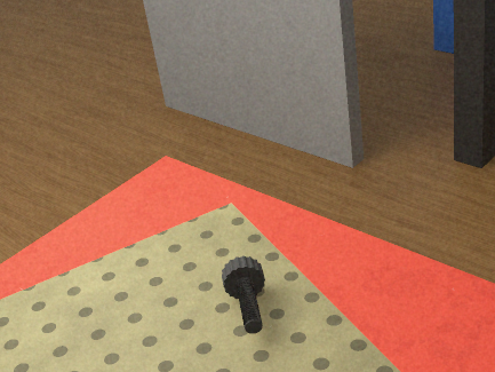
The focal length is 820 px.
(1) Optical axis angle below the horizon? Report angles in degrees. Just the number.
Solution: 33
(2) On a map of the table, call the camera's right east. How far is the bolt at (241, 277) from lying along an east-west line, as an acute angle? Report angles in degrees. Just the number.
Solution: 82
